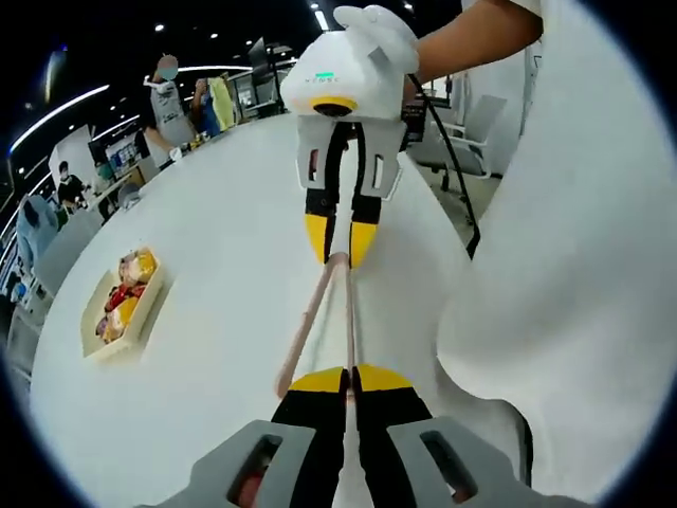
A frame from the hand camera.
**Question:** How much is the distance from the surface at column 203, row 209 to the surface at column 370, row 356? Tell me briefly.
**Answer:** Estimated: 41.6 cm.

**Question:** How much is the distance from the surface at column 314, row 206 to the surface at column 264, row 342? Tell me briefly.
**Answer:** Estimated: 12.5 cm.

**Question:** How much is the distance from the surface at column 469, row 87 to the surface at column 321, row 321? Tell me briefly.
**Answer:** Estimated: 292.7 cm.

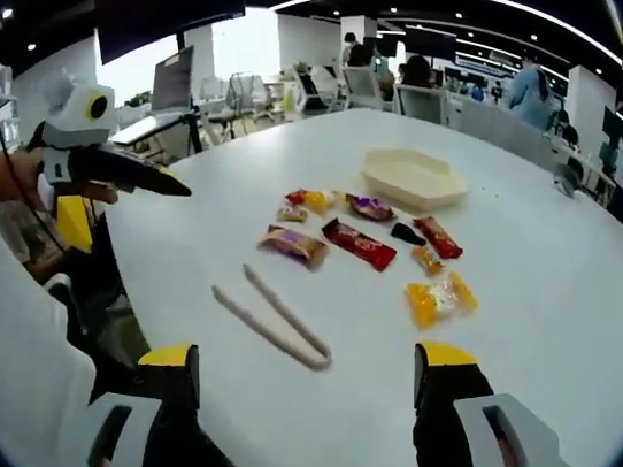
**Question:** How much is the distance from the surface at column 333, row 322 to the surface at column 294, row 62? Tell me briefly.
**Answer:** Estimated: 593.0 cm.

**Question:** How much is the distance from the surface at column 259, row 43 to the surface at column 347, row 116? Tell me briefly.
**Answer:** Estimated: 480.6 cm.

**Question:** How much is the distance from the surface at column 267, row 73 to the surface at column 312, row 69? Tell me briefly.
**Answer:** Estimated: 204.6 cm.

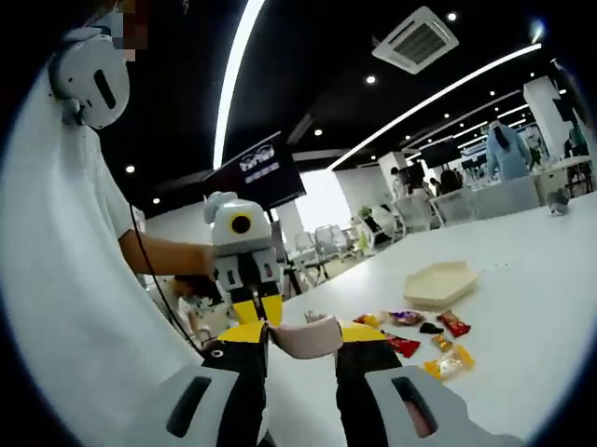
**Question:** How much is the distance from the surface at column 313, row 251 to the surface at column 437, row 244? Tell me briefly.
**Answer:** Estimated: 188.2 cm.

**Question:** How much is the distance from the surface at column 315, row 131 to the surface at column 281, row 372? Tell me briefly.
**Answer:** Estimated: 413.9 cm.

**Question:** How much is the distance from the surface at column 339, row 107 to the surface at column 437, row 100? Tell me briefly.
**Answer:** Estimated: 252.1 cm.

